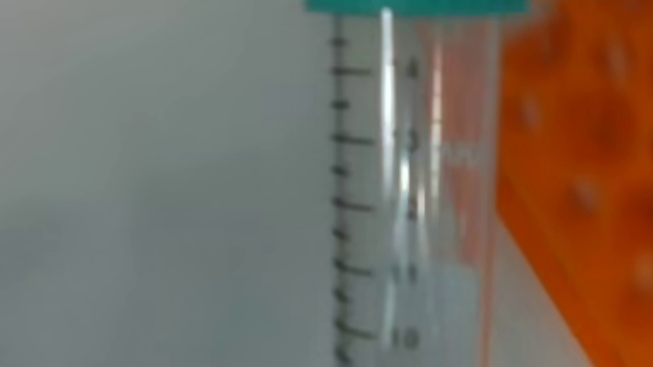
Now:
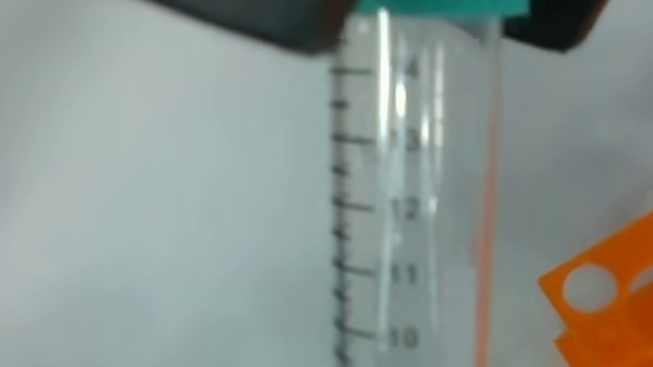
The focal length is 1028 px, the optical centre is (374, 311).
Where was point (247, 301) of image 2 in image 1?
[123, 48]
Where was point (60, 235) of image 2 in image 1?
out of view
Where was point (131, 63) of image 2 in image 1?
out of view
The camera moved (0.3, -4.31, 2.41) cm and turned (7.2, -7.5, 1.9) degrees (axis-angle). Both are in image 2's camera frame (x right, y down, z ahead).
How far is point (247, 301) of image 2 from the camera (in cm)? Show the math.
Same point in image 1: (123, 48)
Lens distortion: small
Without the rotation = (123, 48) rotated by (-7.2, 7.5, -1.9) degrees = (260, 192)
Disparity in y = 192 − 301 = -109 px
Pixels from centre = 192 − 311 = -119 px
Depth = (focal length × move down − pixels from centre × move ahead) ÷ disparity = (1028 × (-4.31) − (-119) × 2.41) ÷ (-109) = (-4430.68 − (-286.79)) ÷ (-109) = -4143.89 ÷ (-109) = 38.0 cm
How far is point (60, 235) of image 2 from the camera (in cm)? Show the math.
Same point in image 1: out of view, so can't triangulate
Depth by eye ≈ 42.1 cm
